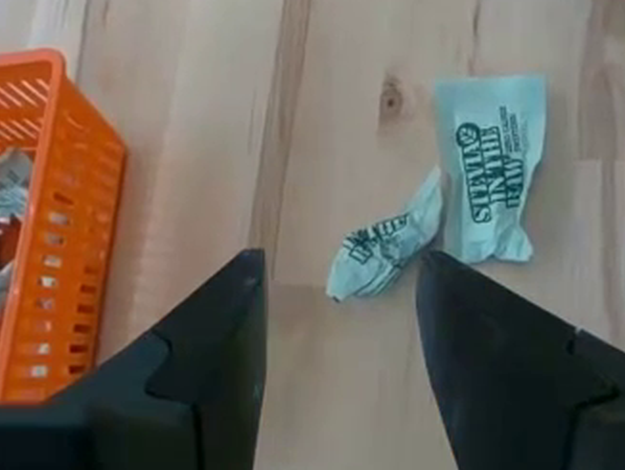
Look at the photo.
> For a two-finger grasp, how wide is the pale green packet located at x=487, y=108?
about 2.7 centimetres
